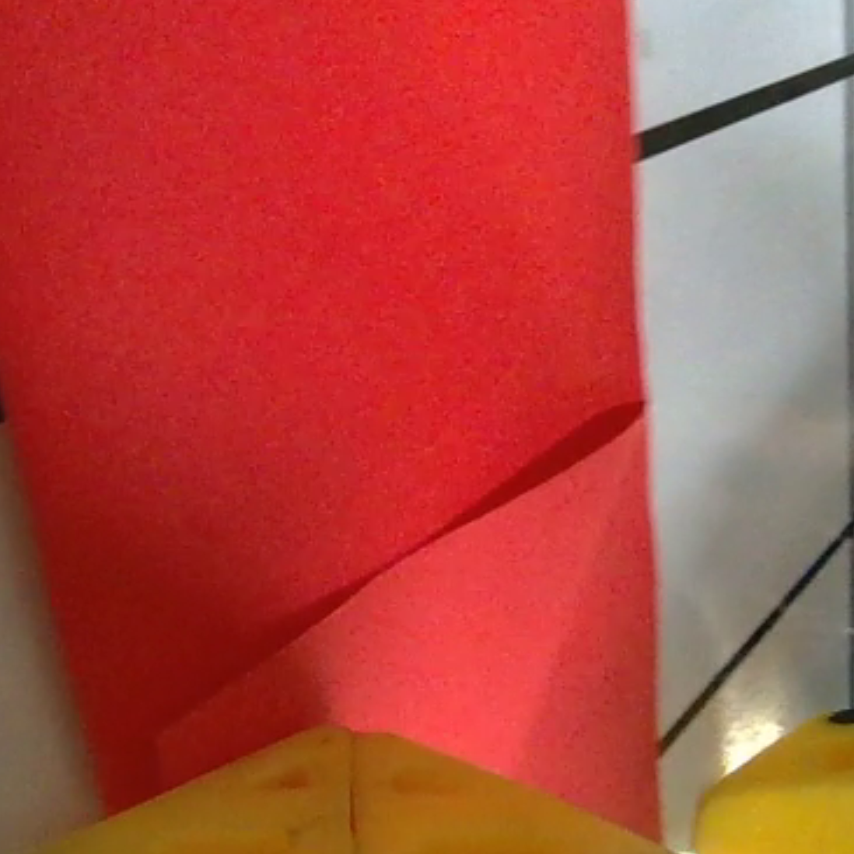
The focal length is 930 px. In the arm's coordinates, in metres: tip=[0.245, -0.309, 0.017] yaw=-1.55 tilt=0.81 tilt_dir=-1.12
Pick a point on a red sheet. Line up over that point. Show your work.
Red sheet: pixel (288, 141)
Where the gripper would land: (292, 754)
Offset right in the image ≈ -0.002 m
Offset up in the image ≈ 0.063 m
Image right, in the arm's axes = (cos(yaw), sin(yaw)) = (cos(-1.55), sin(-1.55)) = (0.021, -1.000)
Image up, in the arm's axes = (-sin(yaw), cos(yaw)) = (1.000, 0.021)
Move = offset right · image right + offset up · image up = -0.002 · (0.021, -1.000) + 0.063 · (1.000, 0.021) = (0.063, 0.003) m
Goal = tip + move = (0.245, -0.309) + (0.063, 0.003) = (0.308, -0.306) m
Distance to move = √(0.063² + 0.003²) = 0.063 m
Lined up before moving (within 0.02 m)? 0.063 ≥ 0.02, so no
